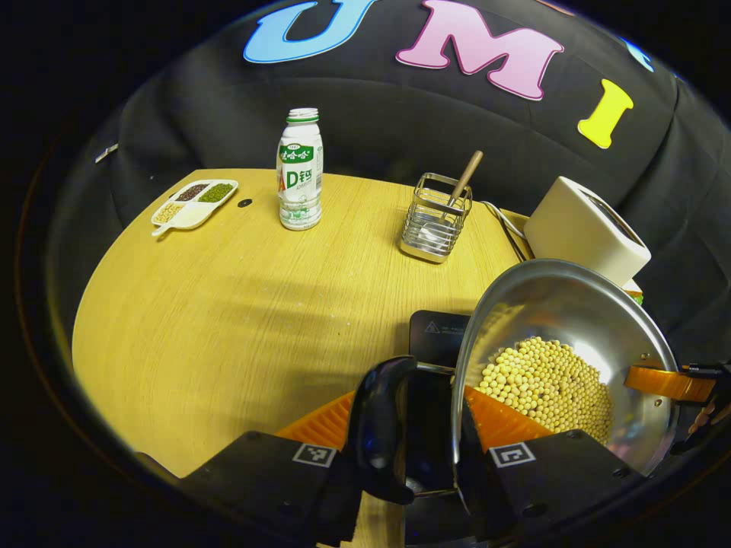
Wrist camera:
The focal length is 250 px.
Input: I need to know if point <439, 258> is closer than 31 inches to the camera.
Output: yes
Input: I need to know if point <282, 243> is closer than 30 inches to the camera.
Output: yes
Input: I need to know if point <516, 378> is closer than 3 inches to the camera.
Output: no
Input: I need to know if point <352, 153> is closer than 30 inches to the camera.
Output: yes
